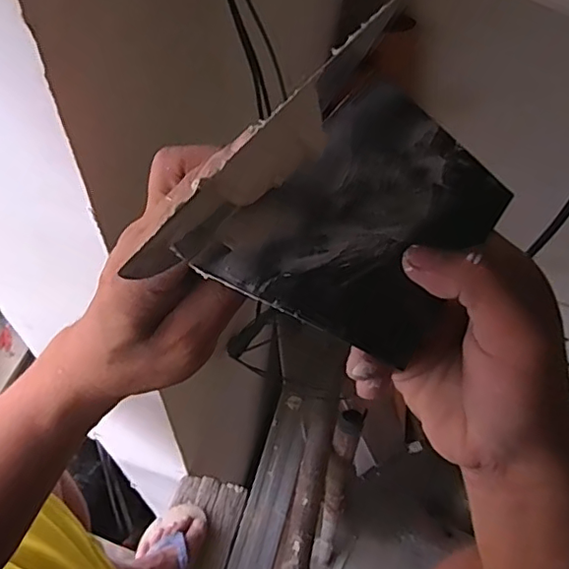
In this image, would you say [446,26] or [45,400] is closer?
[45,400]

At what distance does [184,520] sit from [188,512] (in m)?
0.016

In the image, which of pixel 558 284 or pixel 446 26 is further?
pixel 558 284

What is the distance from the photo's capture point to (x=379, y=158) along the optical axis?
27.1 cm

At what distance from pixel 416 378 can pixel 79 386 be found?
0.170 meters

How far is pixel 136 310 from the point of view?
247 mm

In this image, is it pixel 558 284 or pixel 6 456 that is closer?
pixel 6 456

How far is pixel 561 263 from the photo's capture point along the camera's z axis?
2.040 m

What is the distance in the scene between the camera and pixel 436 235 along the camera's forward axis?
26.0 centimetres

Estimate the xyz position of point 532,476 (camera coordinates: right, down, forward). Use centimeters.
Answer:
(11.1, 8.6, 25.2)

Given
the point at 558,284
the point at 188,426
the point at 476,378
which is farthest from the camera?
the point at 558,284

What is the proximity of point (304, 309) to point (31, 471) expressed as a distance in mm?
188

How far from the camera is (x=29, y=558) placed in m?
0.554

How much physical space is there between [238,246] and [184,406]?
0.924 m

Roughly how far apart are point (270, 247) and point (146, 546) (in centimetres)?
92.6

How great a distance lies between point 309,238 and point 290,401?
0.946m

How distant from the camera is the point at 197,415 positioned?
110.6 centimetres

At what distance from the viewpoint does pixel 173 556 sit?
946 mm

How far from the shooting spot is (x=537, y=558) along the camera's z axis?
26.6 cm

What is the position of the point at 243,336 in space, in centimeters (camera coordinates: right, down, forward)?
(-7.4, 9.4, 101.8)

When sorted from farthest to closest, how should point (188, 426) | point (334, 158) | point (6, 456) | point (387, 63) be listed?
1. point (387, 63)
2. point (188, 426)
3. point (6, 456)
4. point (334, 158)

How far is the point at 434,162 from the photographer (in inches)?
10.86

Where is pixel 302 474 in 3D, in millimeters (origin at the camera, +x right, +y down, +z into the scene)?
(35, 362, 1081)
